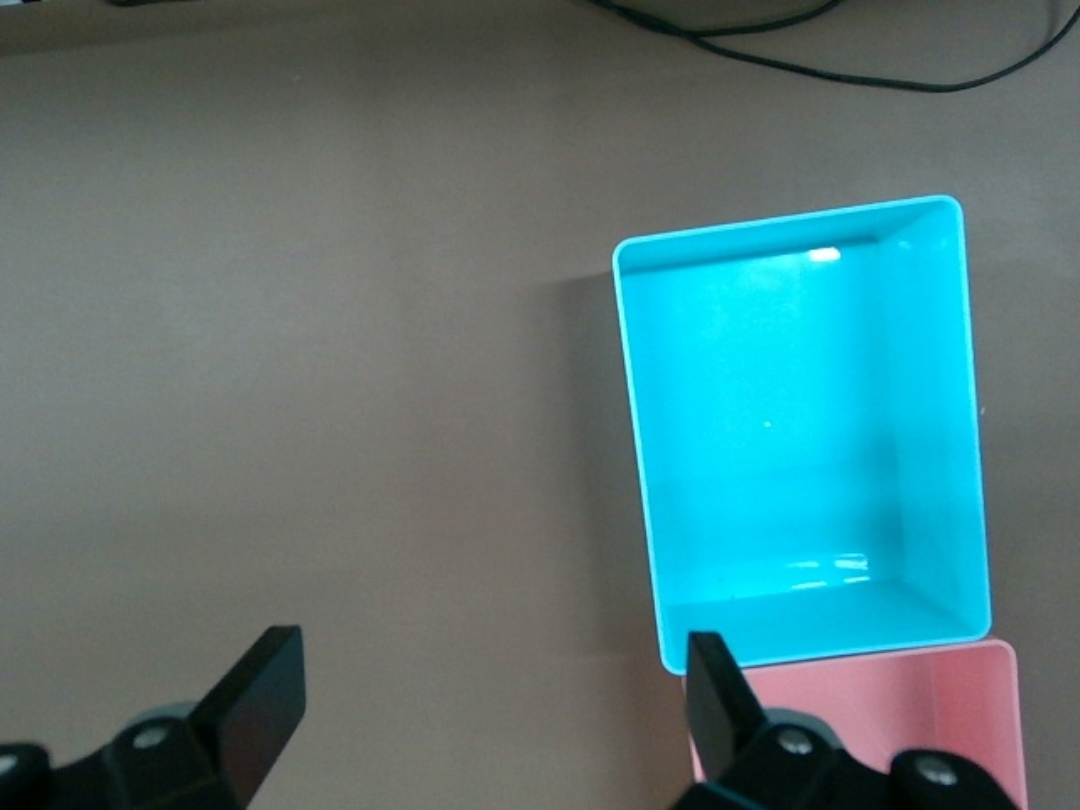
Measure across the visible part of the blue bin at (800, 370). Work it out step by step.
Real span ≈ 25.1 cm
Edges: (638, 454), (975, 415)
Span in the image = √((975 - 638)² + (454 - 415)²) = 339 px
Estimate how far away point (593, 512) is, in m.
0.572
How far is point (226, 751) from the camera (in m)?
0.114
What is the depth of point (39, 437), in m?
0.582
